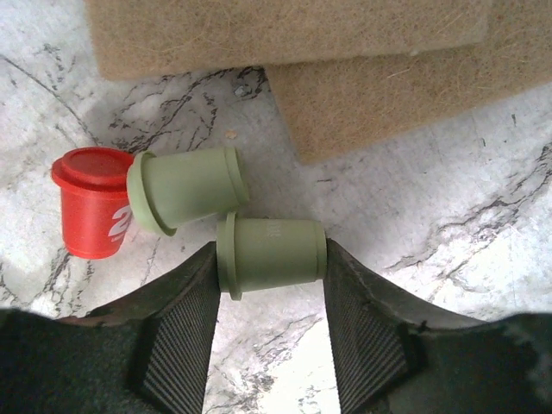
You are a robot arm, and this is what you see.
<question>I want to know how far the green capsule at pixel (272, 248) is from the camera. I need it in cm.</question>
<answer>13.2 centimeters</answer>
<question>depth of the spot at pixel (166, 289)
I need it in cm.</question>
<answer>9.0 centimeters</answer>
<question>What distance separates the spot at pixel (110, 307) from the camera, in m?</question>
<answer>0.078 meters</answer>
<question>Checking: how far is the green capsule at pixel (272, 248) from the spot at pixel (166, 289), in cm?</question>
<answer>5.1 centimeters</answer>
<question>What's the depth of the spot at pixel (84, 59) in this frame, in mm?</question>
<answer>155 millimeters</answer>
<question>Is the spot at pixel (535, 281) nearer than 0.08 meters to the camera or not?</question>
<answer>no</answer>
